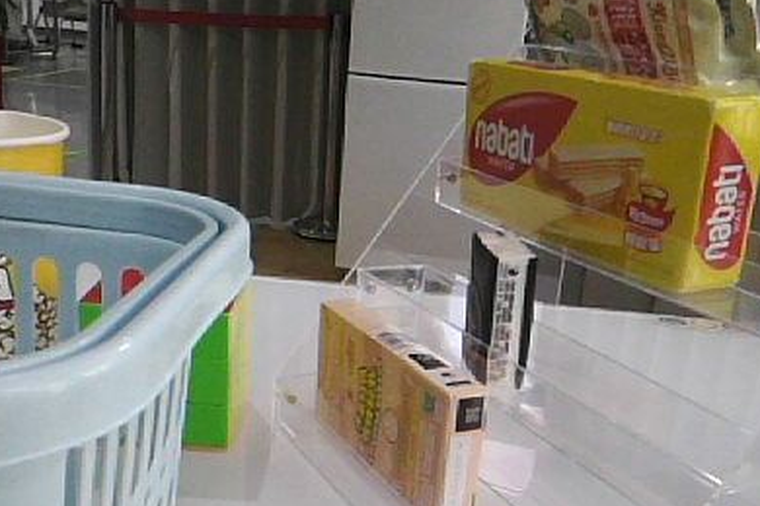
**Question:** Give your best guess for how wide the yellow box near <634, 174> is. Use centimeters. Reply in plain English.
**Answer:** The yellow box near <634, 174> measures 9.1 centimeters across.

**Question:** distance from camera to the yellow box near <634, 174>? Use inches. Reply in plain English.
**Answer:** The distance from the camera to the yellow box near <634, 174> is 18.5 inches.

